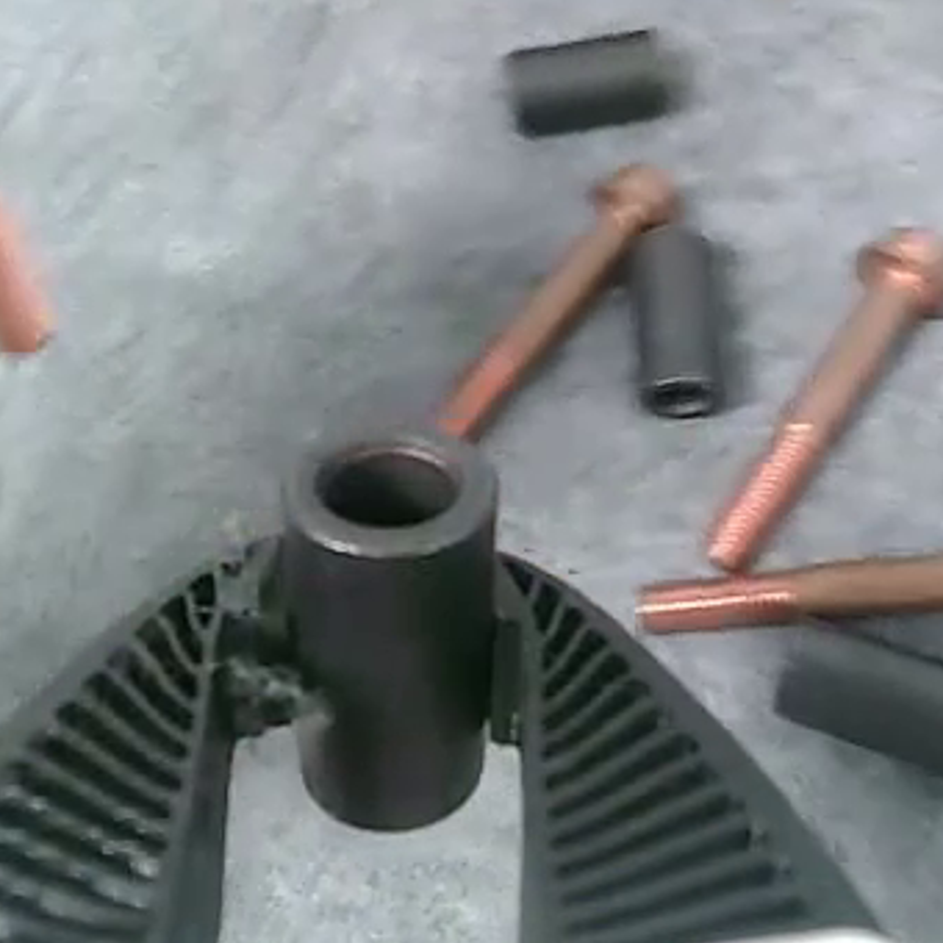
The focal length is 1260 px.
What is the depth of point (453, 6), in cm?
30.0
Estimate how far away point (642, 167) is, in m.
0.251
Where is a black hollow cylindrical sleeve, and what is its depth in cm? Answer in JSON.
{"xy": [414, 617], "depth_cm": 11.1}
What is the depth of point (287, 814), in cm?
22.4
